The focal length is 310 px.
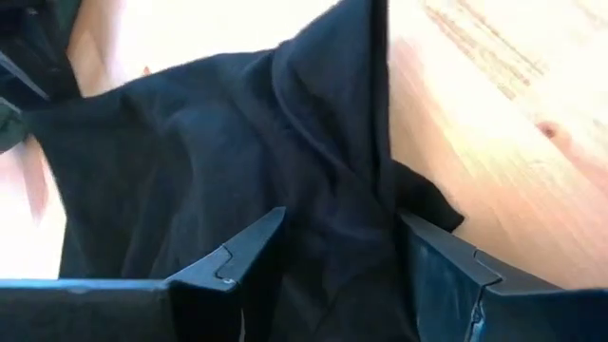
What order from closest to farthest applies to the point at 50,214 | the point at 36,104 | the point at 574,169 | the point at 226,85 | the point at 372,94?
the point at 574,169 < the point at 372,94 < the point at 226,85 < the point at 36,104 < the point at 50,214

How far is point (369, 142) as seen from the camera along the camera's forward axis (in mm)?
116

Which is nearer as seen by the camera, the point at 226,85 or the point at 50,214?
the point at 226,85

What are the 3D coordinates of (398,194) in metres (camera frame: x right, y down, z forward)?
(0.033, 0.007, 0.111)

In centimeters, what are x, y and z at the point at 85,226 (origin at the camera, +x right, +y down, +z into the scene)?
(-14.2, 3.4, 19.6)

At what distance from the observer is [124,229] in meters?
0.188

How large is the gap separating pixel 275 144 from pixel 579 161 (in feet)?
0.343

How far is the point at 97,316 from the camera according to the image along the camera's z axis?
36 mm

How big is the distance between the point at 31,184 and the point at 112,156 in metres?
0.211

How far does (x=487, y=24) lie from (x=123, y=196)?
0.206 metres

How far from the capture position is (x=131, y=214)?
186 millimetres

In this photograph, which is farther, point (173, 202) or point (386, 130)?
point (173, 202)

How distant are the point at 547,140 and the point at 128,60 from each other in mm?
260

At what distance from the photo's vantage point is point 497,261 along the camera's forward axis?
69mm

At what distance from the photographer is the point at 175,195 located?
0.168 m

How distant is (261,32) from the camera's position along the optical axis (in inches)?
6.35

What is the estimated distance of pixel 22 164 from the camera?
34.1cm

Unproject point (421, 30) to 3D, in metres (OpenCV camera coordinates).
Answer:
(0.044, -0.055, 0.118)

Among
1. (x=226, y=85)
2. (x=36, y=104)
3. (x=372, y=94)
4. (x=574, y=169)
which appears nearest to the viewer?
(x=574, y=169)

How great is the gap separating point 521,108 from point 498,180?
0.080 ft

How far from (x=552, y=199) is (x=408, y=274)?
0.160 feet

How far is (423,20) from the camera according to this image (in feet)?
0.386
